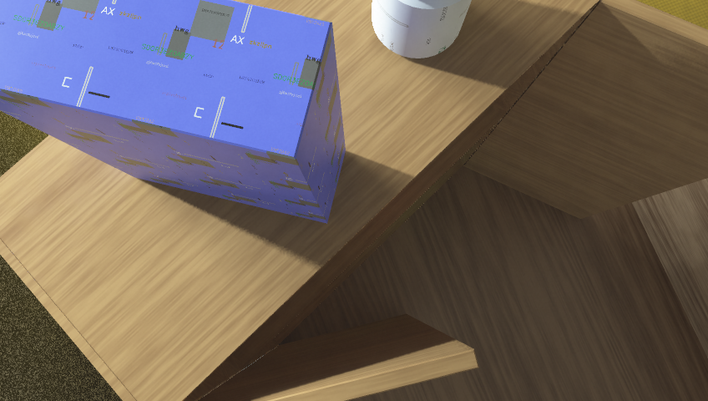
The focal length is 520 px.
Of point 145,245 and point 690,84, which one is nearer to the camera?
point 145,245

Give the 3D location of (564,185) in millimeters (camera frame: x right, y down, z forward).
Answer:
(352, -24, 868)

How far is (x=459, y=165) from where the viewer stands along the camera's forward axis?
1.010m

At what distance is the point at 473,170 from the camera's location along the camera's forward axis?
3.308 ft

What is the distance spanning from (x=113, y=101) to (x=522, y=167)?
76.9 cm

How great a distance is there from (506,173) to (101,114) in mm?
822

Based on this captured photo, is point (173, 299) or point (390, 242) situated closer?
point (173, 299)

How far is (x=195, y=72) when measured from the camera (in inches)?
8.38

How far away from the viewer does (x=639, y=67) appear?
1.616 feet

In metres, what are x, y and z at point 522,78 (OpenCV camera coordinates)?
(0.197, -0.143, 0.610)

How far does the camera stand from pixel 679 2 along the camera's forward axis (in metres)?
1.747

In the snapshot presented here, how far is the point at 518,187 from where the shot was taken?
3.229 ft

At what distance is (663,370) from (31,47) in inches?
42.44

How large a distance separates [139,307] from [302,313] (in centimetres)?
58.7

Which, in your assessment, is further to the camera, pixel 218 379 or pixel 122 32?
pixel 218 379

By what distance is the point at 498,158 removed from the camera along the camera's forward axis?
2.911ft

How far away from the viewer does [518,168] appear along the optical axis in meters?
0.891
